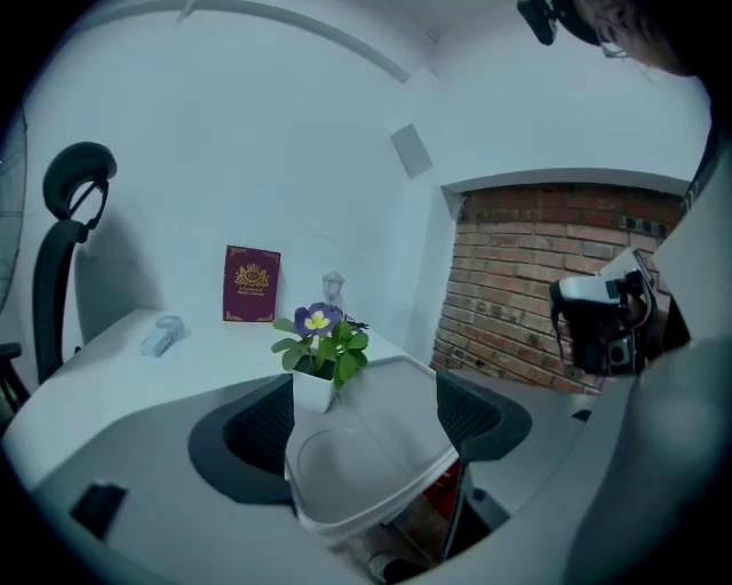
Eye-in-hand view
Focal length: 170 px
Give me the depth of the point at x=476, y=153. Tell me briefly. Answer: Looks like 0.510 m.
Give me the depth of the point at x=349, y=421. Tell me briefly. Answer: Looks like 0.196 m.
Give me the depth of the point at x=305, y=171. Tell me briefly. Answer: Looks like 0.508 m.
